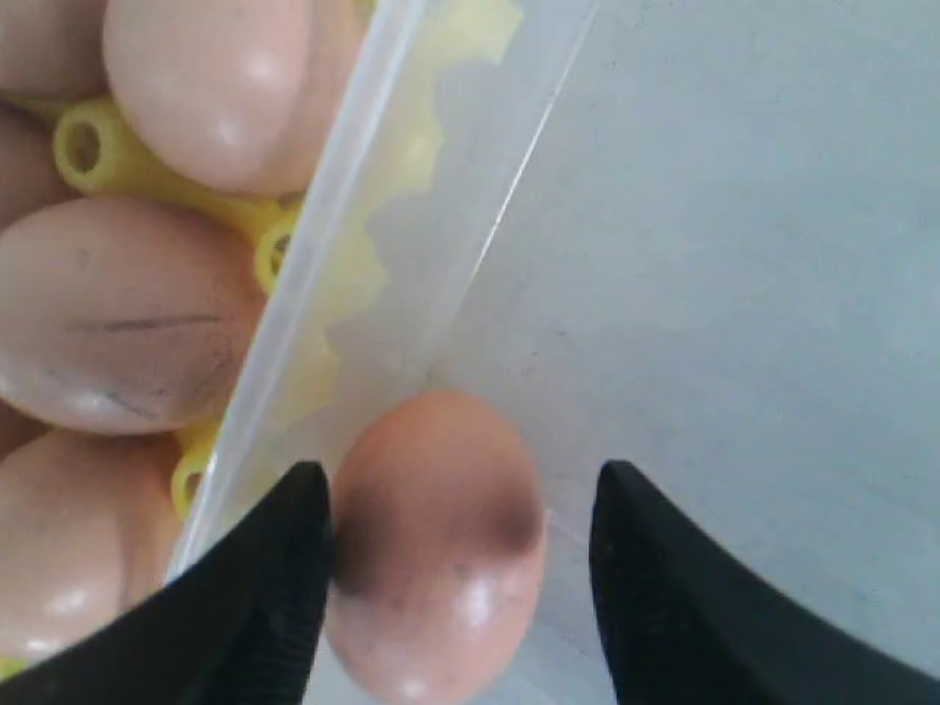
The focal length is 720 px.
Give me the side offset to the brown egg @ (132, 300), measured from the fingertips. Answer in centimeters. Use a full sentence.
Lining my fingers up with the brown egg @ (132, 300) takes a sideways move of 5.2 cm to the left.
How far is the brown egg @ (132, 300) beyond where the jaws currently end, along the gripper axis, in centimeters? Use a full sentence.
In the gripper's forward direction, the gap from the tips to the brown egg @ (132, 300) measures 0.7 cm.
